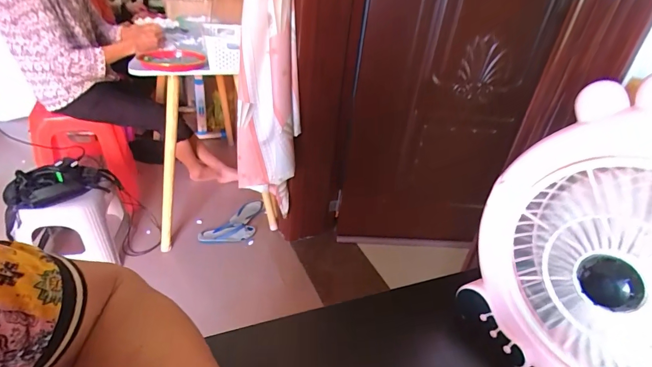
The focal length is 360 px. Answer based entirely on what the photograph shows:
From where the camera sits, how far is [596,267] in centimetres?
27.1

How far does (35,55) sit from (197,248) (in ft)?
2.940

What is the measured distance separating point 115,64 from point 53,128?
36.8 cm

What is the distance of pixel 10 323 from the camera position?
0.724ft

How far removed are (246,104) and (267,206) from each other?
68.5 centimetres

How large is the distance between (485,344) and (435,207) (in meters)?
1.337

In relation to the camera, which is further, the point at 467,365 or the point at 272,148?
the point at 272,148

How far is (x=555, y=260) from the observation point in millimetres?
314

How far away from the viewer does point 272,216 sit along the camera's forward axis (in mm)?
1791

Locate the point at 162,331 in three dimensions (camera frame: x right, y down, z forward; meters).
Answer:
(-0.125, 0.113, 0.272)

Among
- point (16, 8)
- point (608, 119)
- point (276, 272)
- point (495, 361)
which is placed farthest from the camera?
point (276, 272)

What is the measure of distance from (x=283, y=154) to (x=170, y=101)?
469 millimetres

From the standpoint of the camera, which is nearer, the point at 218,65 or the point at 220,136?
the point at 218,65

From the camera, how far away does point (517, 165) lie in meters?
0.337

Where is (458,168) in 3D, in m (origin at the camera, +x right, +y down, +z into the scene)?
(0.573, -0.067, 1.541)

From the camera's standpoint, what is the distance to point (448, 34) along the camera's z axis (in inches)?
44.44

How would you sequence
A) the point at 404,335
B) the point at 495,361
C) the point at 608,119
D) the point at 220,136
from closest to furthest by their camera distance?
1. the point at 608,119
2. the point at 495,361
3. the point at 404,335
4. the point at 220,136

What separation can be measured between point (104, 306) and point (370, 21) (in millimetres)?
1283

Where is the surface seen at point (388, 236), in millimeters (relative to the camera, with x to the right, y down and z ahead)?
(304, 259, 1727)

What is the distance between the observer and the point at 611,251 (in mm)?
270

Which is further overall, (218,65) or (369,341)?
(218,65)

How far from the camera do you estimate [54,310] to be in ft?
0.800

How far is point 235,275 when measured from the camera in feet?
5.027
